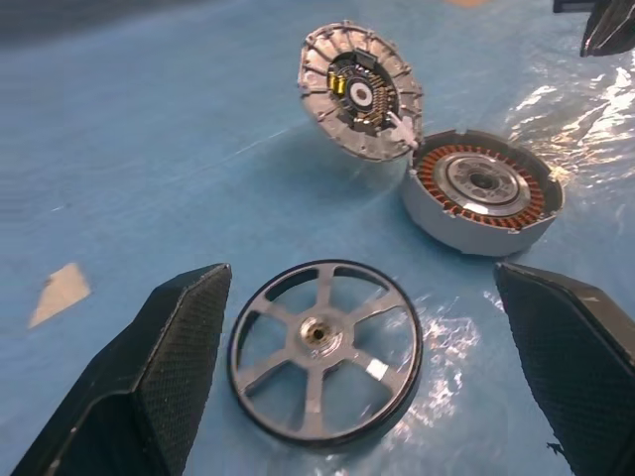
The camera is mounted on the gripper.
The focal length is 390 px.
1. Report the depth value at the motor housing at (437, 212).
0.218 meters
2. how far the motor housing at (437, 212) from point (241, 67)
0.237 meters
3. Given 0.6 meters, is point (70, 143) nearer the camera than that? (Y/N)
Y
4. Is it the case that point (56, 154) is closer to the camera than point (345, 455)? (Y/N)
N
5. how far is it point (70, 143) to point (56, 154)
0.013 meters
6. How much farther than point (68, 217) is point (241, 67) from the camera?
0.125 meters
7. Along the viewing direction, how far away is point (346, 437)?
0.153 meters
